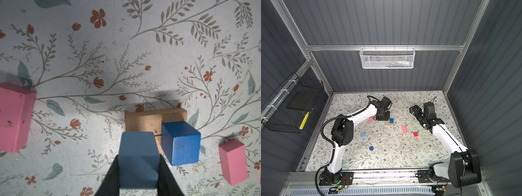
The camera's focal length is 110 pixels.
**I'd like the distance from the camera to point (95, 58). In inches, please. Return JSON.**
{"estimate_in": 4.8}

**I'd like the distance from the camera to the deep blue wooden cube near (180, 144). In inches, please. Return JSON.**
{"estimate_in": 4.0}

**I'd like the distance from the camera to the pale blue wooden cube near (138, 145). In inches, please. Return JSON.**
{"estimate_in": 3.5}

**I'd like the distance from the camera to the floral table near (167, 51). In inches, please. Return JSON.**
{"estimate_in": 5.0}

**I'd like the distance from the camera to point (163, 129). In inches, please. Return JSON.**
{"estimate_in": 4.8}

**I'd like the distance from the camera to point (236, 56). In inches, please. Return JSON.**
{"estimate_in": 5.2}

